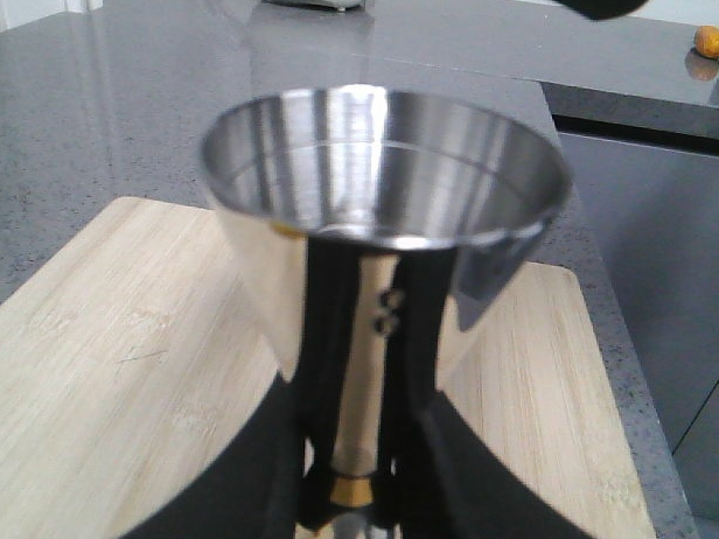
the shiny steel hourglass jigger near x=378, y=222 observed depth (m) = 0.119
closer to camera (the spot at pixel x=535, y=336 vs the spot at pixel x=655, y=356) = spot at pixel x=535, y=336
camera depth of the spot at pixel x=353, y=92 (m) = 0.109
